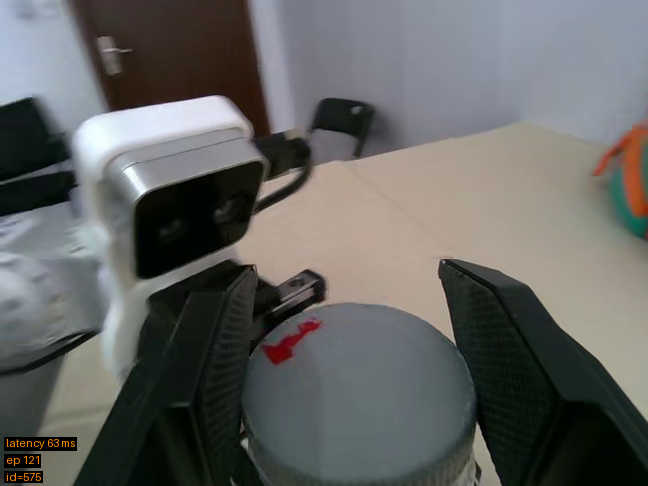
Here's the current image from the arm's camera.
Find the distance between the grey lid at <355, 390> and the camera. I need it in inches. 3.1
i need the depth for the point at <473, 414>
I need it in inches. 3.0
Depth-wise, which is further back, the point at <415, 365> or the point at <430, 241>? point at <430, 241>
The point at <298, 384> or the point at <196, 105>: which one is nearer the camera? point at <298, 384>
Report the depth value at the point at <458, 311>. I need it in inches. 3.8
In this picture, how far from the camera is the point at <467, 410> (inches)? 3.0
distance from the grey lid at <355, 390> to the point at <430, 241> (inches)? 14.8
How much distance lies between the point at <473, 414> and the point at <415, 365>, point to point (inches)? 0.5
